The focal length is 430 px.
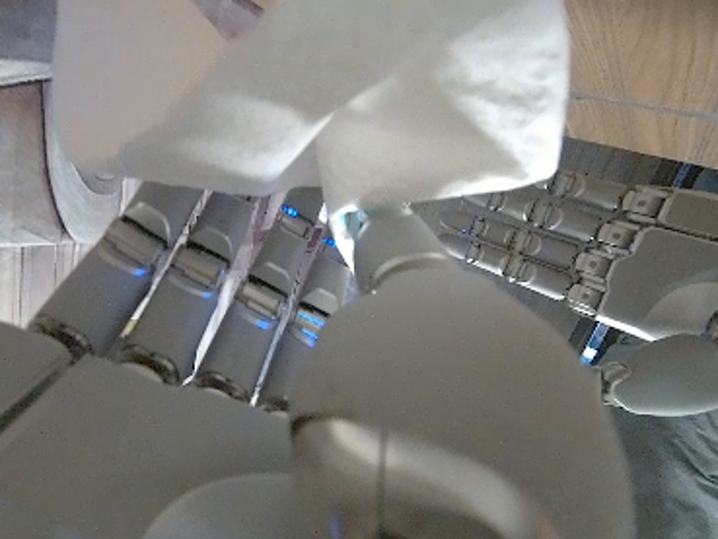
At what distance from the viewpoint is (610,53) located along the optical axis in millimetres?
421

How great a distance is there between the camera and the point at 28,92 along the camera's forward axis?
410mm

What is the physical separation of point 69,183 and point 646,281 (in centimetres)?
56.6

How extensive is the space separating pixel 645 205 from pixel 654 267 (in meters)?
0.04

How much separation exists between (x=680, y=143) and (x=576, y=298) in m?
0.37

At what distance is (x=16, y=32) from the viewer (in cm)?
38.3

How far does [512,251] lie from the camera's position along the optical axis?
0.36 meters

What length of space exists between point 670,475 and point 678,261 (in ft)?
2.69

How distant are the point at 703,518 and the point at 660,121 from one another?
0.76 meters

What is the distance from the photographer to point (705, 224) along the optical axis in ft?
1.06

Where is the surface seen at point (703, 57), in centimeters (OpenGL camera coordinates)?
(25.2, 14.6, -38.1)

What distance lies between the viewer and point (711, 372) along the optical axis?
30.2 centimetres

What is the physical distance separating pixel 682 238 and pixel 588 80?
0.767ft

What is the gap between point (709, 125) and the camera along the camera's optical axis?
1.697 feet

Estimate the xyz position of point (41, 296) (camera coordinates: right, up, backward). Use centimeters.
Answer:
(-39.9, -3.1, -48.5)

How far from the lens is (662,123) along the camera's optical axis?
0.56m

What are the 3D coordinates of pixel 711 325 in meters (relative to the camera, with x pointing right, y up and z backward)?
(0.214, -0.034, -0.310)

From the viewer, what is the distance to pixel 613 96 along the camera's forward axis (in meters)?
0.52
